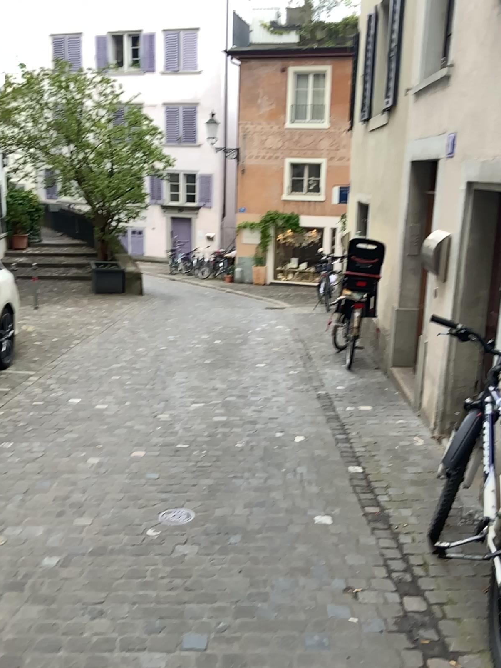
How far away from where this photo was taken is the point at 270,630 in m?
2.47

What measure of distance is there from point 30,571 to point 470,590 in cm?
189

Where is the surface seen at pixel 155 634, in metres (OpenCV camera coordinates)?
(-0.36, 1.12, 2.45)

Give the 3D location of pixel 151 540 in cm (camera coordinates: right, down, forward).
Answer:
(-48, 100, 318)

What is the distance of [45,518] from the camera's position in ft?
11.2

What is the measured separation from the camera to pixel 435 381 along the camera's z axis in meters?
4.79

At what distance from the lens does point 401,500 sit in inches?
144

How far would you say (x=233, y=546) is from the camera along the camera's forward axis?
10.3 ft

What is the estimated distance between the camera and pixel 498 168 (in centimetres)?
363

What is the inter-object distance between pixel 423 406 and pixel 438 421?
23cm

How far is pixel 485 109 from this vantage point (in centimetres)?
370

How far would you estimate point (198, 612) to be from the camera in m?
2.59

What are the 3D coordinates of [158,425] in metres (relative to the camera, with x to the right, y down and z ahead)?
(-0.69, 0.68, 4.96)

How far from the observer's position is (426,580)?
2829 millimetres
